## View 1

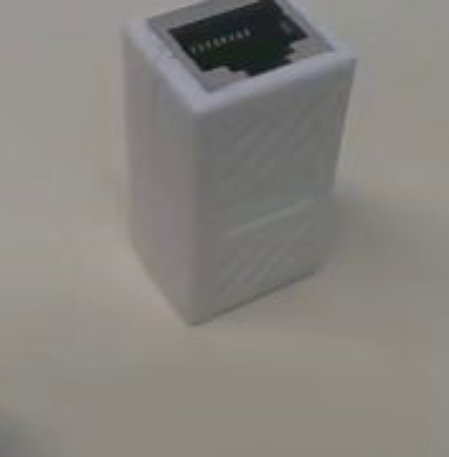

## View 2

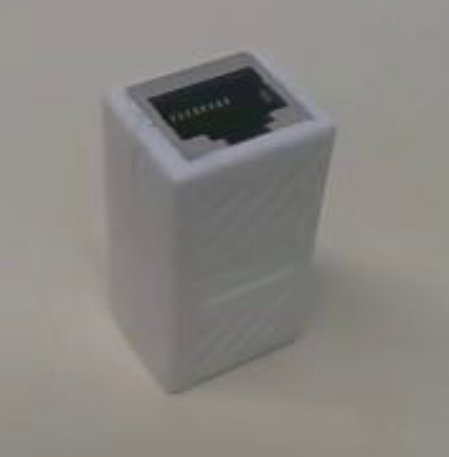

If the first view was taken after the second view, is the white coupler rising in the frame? yes
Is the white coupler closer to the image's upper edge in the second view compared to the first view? no
